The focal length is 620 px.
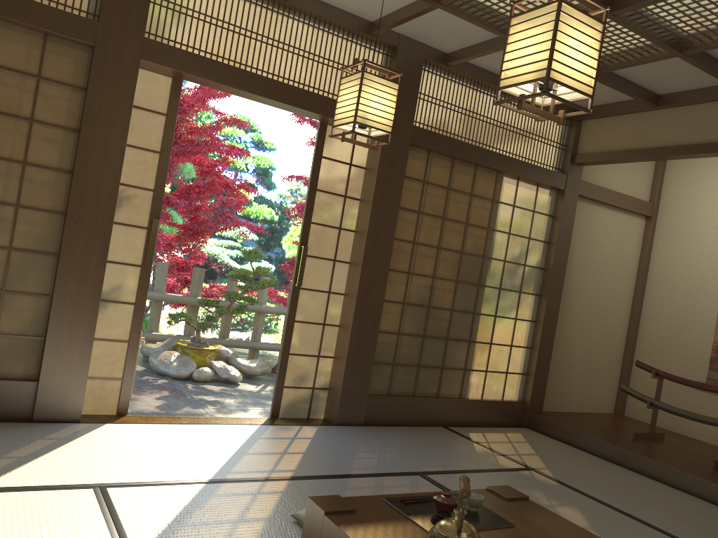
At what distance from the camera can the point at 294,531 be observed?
8.98 feet

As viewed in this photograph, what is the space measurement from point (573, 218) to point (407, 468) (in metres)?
3.10

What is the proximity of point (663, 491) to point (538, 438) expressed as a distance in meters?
1.17

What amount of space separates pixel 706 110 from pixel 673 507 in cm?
294

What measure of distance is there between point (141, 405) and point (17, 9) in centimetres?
280

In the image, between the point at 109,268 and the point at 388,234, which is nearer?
the point at 109,268

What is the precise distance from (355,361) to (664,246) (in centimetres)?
369

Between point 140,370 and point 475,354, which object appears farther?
point 140,370

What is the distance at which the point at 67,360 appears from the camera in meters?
3.69

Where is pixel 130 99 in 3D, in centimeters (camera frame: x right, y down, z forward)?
(-137, -102, 374)

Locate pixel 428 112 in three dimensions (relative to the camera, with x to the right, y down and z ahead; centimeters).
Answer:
(55, -126, 499)

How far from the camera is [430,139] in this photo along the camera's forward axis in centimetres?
492

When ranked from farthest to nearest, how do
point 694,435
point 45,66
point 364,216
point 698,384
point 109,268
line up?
point 694,435 > point 698,384 > point 364,216 > point 109,268 > point 45,66

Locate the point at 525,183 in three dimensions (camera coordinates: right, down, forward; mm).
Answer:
(1503, -769, 5611)

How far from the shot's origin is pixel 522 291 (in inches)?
224

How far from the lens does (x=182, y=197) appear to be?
7.53 m

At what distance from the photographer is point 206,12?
402 cm

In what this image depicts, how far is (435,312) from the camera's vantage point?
5.20m

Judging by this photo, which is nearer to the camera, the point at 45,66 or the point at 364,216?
the point at 45,66

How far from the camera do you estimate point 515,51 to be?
2.05 meters

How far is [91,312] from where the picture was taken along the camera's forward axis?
3735 millimetres

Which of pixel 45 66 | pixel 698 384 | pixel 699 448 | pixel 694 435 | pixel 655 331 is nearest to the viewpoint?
pixel 45 66

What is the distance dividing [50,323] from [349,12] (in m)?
2.89
